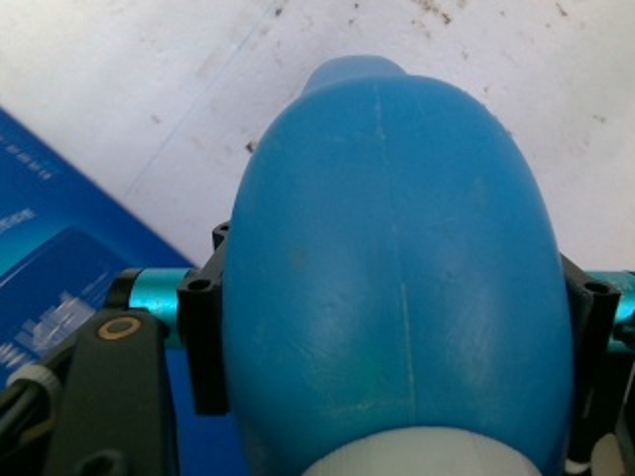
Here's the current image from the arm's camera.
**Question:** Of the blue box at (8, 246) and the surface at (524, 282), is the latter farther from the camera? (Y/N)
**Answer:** N

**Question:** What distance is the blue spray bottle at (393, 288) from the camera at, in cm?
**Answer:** approximately 6.5 centimeters

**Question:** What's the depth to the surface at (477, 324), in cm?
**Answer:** approximately 6.4 centimeters

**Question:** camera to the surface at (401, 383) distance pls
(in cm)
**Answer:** approximately 6.1 centimeters

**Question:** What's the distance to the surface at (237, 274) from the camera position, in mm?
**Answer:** approximately 76 millimeters

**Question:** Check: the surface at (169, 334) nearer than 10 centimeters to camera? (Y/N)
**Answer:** Y

